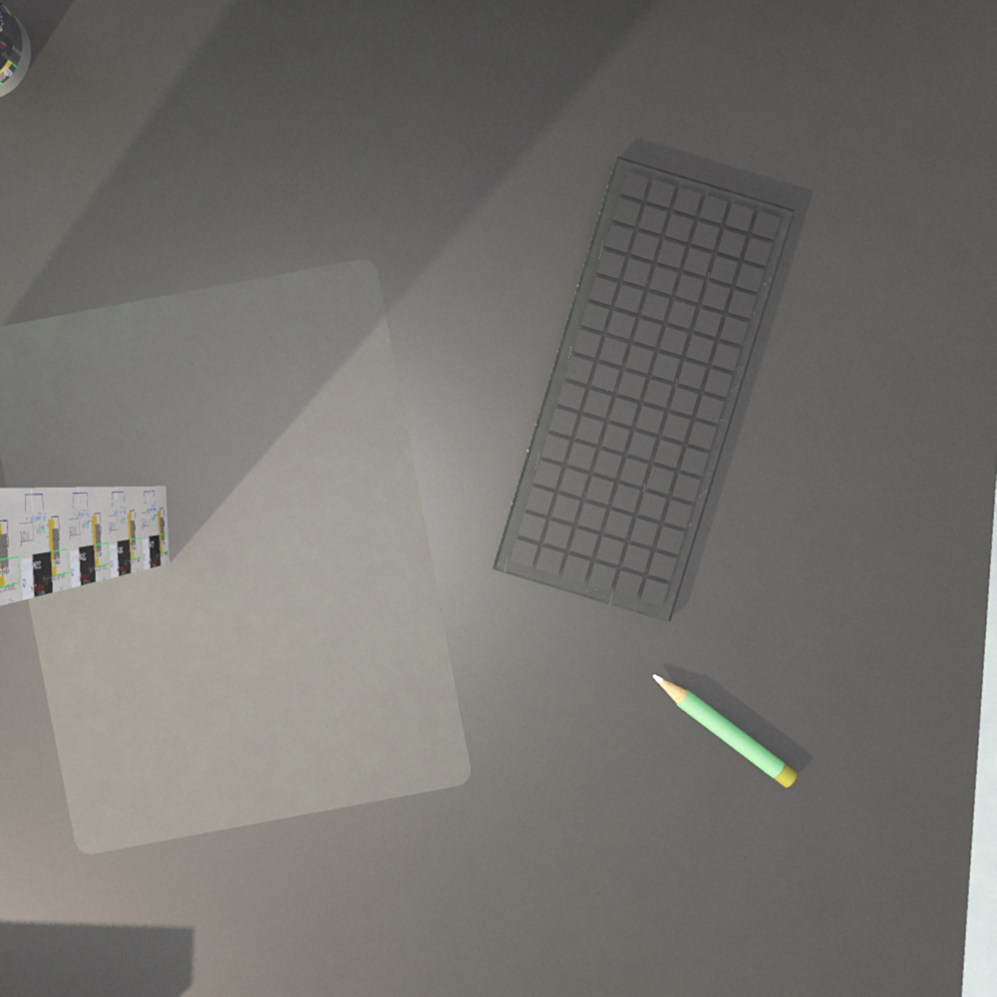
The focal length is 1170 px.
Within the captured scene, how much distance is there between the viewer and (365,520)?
0.830 m

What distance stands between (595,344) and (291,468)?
0.231 m

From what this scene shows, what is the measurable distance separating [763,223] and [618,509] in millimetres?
222

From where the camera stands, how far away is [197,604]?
0.831 m

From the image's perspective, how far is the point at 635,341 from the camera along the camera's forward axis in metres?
0.812

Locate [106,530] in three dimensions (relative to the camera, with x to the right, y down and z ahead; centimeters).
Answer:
(-23.5, 1.9, 70.0)

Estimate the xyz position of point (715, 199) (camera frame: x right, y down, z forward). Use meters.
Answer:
(0.150, -0.207, 0.811)

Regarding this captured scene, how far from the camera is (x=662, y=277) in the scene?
2.662 ft

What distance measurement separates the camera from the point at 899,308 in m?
0.829

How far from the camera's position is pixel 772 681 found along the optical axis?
2.731ft

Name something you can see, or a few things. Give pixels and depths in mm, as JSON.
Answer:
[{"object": "marker", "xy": [730, 733], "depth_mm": 820}]

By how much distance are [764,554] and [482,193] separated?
325 mm

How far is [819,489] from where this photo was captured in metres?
0.830

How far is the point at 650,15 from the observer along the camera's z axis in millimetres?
826

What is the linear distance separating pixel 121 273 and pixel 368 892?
0.474m
